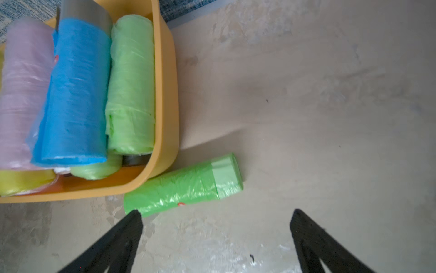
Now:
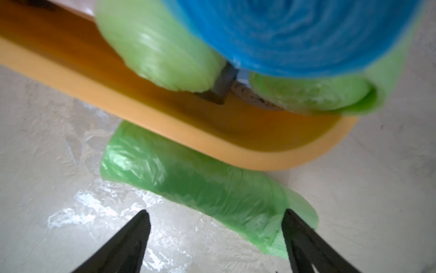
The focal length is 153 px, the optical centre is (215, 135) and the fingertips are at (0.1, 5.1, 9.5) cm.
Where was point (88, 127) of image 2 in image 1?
[113, 208]
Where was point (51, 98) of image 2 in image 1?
[98, 203]
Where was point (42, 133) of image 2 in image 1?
[99, 222]
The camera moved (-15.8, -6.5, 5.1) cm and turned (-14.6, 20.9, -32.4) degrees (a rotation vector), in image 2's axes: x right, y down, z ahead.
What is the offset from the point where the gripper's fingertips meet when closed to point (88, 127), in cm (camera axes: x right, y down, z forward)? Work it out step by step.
Same point in image 1: (113, 208)
Lens distortion: small
Without the rotation = (113, 208) rotated by (14.6, -20.9, 32.4) degrees = (-15, 79)
Disparity in x = -15 - 88 = -103 px
Pixels from centre = -15 - 215 = -230 px
Depth = (focal length × move right - pixels from centre × move ahead) / disparity = (153 × (-15.8) - (-230) × 5.1) / (-103) = (-2417.4 - (-1173)) / (-103) = -1244.4 / (-103) = 12.1 cm
Right of the camera = (x - centre x) × depth / focal length = (88 - 215) × 12.1 / 153 = -10.0 cm
Down from the camera = (y - centre y) × depth / focal length = (127 - 135) × 12.1 / 153 = -0.6 cm
Offset = (right, down, depth) - fingertips = (-10.0, -0.6, 12.1) - (0.1, 5.1, 9.5) = (-10.1, -5.7, 2.6) cm
Would the fingertips close on that exact spot? no
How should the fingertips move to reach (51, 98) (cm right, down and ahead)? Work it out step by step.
Same point in image 1: (98, 203)
Lens distortion: small
Without the rotation = (98, 203) rotated by (14.6, -20.9, 32.4) degrees = (-45, 58)
Disparity in x = -45 - 51 = -96 px
Pixels from centre = -45 - 215 = -260 px
Depth = (focal length × move right - pixels from centre × move ahead) / disparity = (153 × (-15.8) - (-260) × 5.1) / (-96) = (-2417.4 - (-1326)) / (-96) = -1091.4 / (-96) = 11.4 cm
Right of the camera ≈ -12.2 cm
Down from the camera ≈ -2.5 cm
Offset = (right, down, depth) - fingertips = (-12.2, -2.5, 11.4) - (0.1, 5.1, 9.5) = (-12.3, -7.6, 1.9) cm
Would the fingertips close on that exact spot? no
